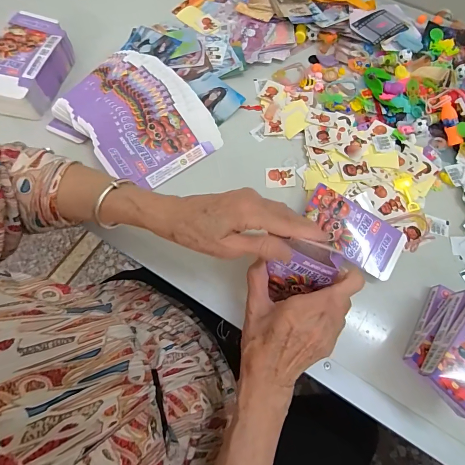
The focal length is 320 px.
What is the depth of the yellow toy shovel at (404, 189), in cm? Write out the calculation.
Opposite edges: (401, 175), (411, 212)
True size ~ 5.1 cm
Size in the image = sqrt((411 - 401)**2 + (212 - 175)**2) = 38 px
Depth = focal length * true size / size in the image = 320 * 5.1 / 38 = 42.9 cm
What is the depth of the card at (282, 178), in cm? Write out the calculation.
Opposite edges: (265, 178), (296, 177)
True size ~ 4.2 cm
Size in the image = sqrt((296 - 265)**2 + (178 - 177)**2) = 31 px
Depth = focal length * true size / size in the image = 320 * 4.2 / 31 = 43.4 cm
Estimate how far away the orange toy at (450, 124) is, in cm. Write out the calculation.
Opposite edges: (443, 97), (457, 146)
True size ~ 7.3 cm
Size in the image = sqrt((457 - 443)**2 + (146 - 97)**2) = 51 px
Depth = focal length * true size / size in the image = 320 * 7.3 / 51 = 45.8 cm
